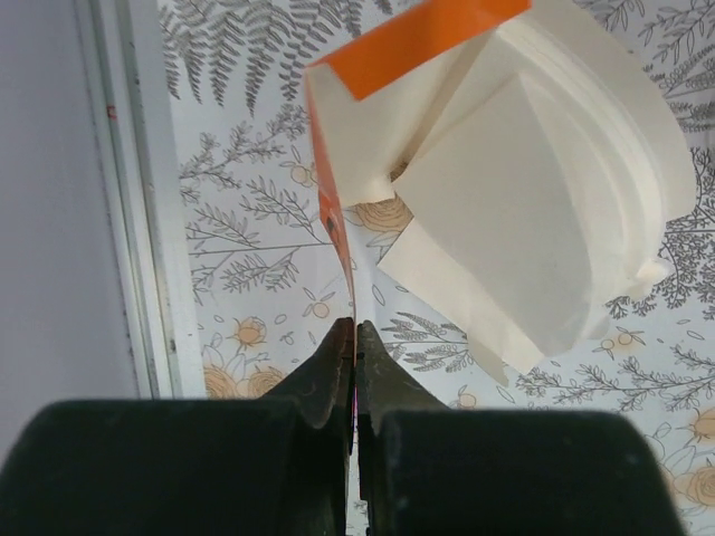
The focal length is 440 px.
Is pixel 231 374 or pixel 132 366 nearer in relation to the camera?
pixel 231 374

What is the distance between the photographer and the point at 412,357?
0.821 feet

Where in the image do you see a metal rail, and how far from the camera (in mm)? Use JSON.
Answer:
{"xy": [129, 223], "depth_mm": 298}

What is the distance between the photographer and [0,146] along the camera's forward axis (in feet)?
0.762

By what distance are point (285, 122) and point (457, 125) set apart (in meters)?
0.098

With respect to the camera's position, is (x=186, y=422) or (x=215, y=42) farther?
(x=215, y=42)

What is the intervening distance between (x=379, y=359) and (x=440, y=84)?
0.115 m

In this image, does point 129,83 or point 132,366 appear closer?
point 129,83

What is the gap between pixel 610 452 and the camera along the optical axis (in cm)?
3.1

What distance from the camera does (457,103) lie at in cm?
16.9

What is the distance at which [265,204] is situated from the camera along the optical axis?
24.3 cm

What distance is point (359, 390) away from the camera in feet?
0.280

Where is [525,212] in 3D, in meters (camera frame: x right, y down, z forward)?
(0.068, -0.024, 0.177)

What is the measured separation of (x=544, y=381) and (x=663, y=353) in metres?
0.061

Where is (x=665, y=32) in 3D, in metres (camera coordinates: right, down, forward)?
(0.137, -0.107, 0.193)

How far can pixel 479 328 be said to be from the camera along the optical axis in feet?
0.774

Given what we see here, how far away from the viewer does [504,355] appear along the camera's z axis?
0.781 feet

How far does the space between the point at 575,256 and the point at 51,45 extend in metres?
0.312
